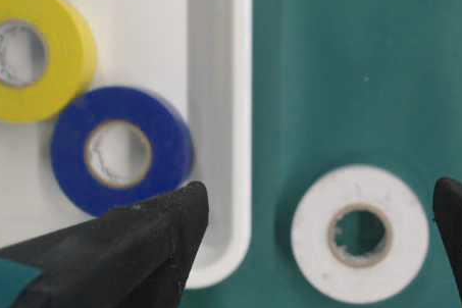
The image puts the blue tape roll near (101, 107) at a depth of 35.0 centimeters.
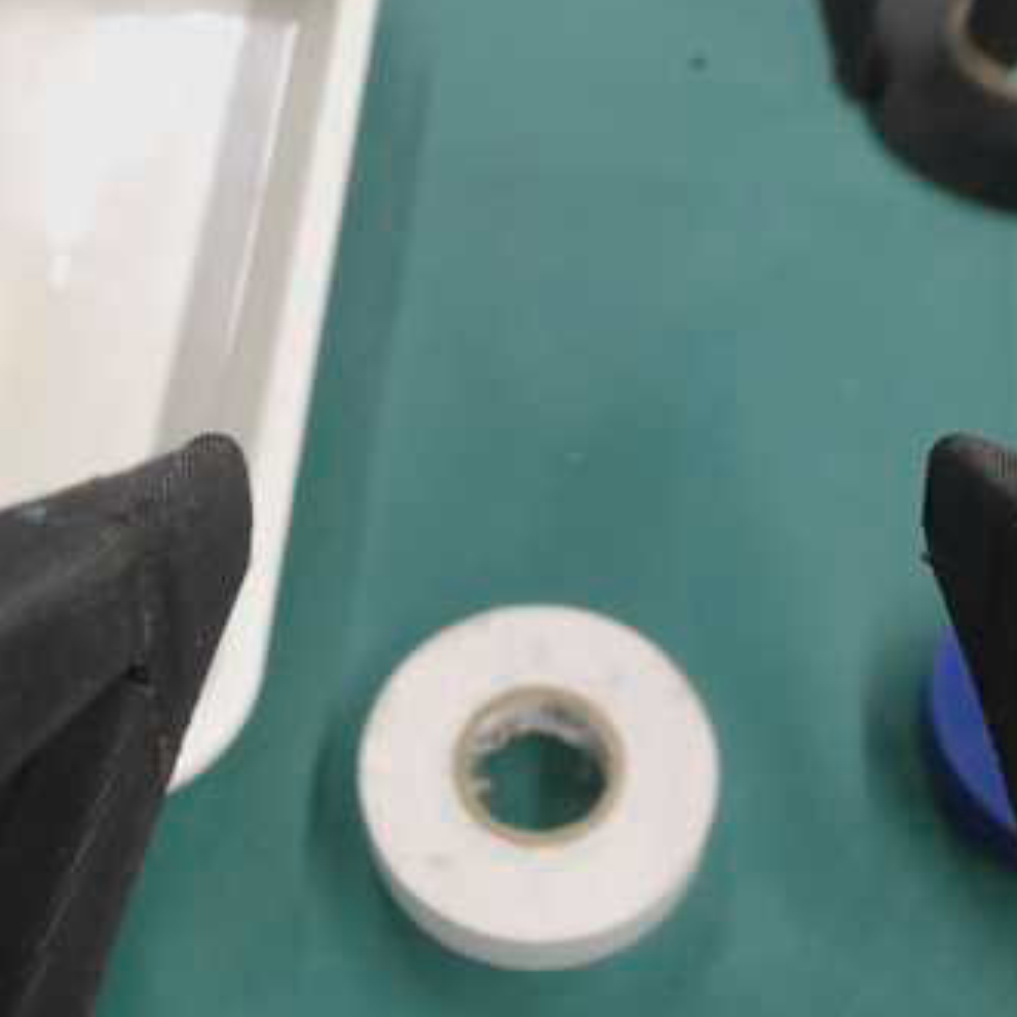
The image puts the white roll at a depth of 40.0 centimeters.
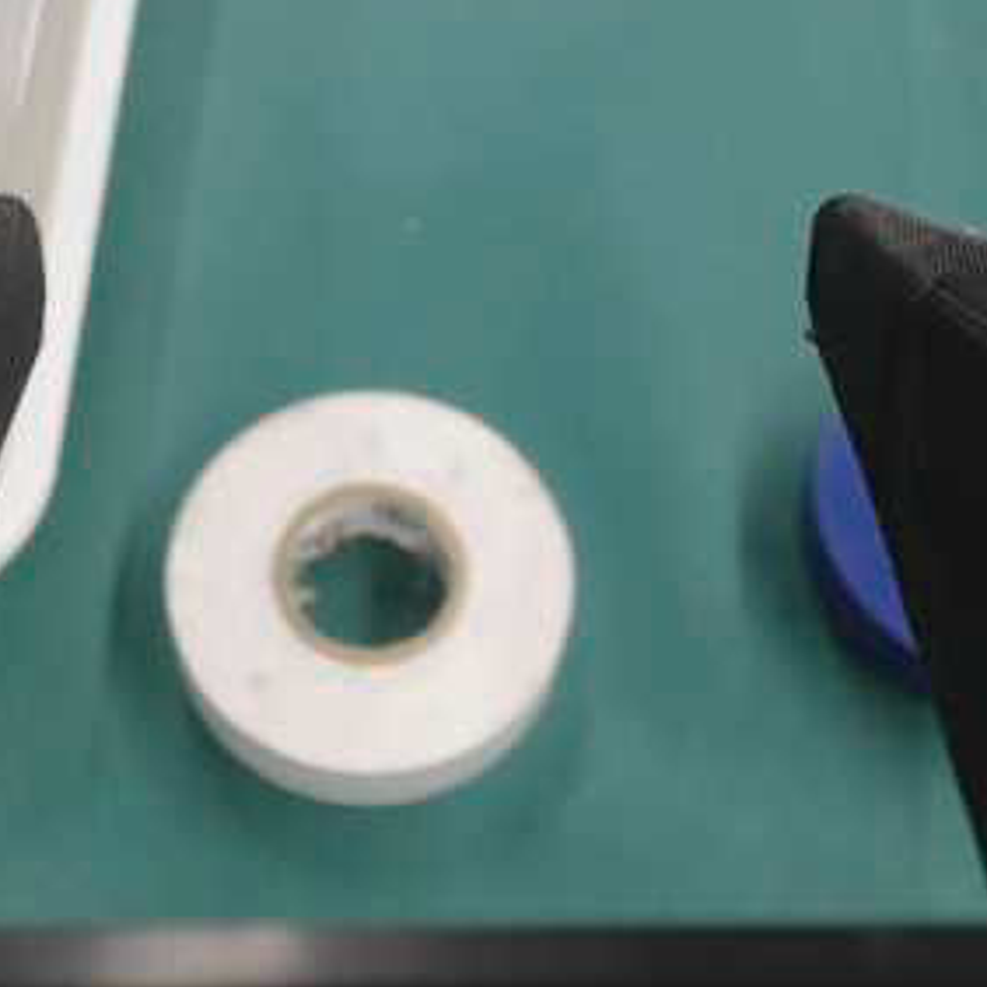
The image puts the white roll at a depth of 40.1 centimeters.
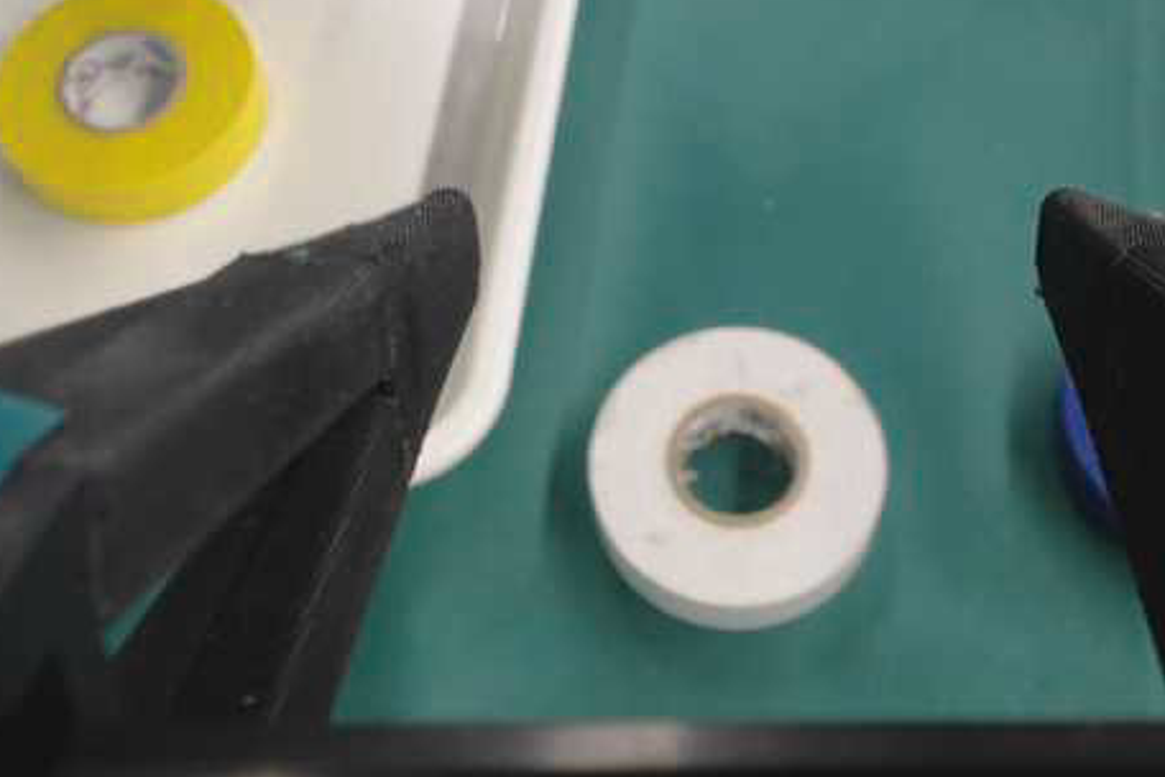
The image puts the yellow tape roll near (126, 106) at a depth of 47.4 centimeters.
